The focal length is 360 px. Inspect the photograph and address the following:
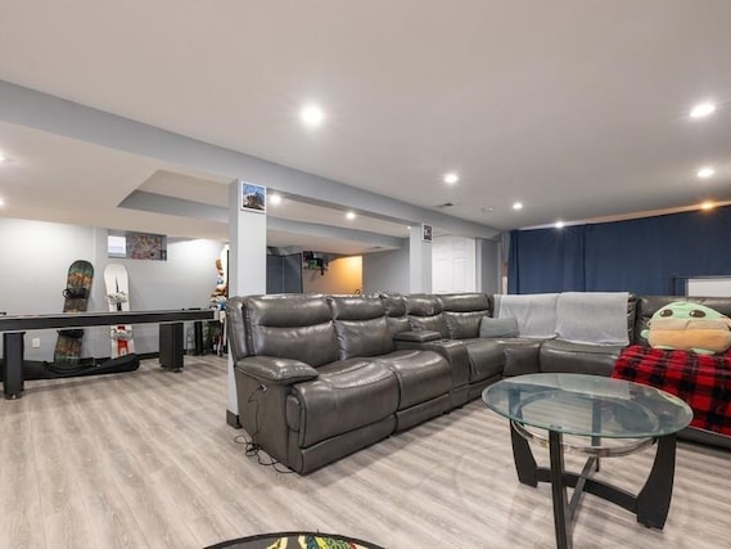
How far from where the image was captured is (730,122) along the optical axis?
265 cm

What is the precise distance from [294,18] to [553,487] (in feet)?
7.22

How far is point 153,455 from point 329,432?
1190 millimetres

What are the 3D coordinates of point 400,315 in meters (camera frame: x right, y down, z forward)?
(0.35, 0.42, 3.67)

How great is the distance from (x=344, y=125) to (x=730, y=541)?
2.91 metres

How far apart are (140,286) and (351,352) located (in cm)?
452

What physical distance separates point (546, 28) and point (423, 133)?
1.15 m

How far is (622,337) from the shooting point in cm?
373

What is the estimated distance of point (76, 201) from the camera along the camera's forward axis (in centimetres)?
358

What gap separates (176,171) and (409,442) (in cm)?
270

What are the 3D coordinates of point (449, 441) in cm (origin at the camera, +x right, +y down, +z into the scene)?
(57, 115, 249)

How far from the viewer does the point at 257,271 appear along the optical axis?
3.02m

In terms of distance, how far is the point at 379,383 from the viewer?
2.33m

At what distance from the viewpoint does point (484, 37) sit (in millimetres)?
1694

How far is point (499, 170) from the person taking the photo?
3.64 metres

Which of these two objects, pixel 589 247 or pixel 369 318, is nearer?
pixel 369 318

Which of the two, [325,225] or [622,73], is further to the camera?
[325,225]

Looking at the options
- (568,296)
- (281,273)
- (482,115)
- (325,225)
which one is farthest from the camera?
(281,273)

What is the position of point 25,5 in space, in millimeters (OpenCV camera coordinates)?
(-1392, -1097, 1391)

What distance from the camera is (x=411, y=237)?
5224 mm

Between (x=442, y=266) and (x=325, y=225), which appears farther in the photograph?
(x=442, y=266)

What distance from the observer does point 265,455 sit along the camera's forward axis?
226 cm

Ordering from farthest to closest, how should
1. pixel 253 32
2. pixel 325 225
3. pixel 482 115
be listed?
pixel 325 225
pixel 482 115
pixel 253 32
